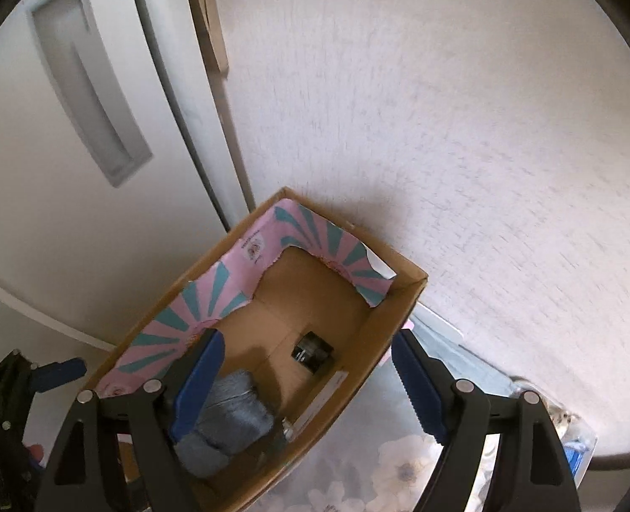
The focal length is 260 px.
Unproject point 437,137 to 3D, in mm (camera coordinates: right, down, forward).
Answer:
(72, -70, 128)

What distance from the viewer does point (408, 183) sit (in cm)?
16.9

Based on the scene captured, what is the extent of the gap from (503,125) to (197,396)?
0.182 metres

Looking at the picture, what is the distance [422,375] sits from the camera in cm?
7.8

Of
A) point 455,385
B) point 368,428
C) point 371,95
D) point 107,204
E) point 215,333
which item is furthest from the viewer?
point 368,428

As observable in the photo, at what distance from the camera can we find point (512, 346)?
0.204m

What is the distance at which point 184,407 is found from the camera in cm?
6.3

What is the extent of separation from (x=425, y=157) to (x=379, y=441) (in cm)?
27.9

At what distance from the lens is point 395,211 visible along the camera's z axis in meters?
0.198

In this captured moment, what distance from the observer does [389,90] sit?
12.4 cm

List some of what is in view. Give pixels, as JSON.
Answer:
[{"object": "white door", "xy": [54, 188]}, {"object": "box", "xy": [391, 314]}, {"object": "cloth", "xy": [231, 420]}]

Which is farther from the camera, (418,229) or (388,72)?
(418,229)

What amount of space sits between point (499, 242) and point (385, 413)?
0.696ft

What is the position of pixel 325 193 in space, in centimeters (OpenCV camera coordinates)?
(1.0, -5.8, 23.5)

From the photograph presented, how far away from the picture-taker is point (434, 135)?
5.06 inches

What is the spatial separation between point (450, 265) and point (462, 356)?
0.146 metres

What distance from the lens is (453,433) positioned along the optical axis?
5.0 cm

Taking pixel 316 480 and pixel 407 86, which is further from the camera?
pixel 316 480
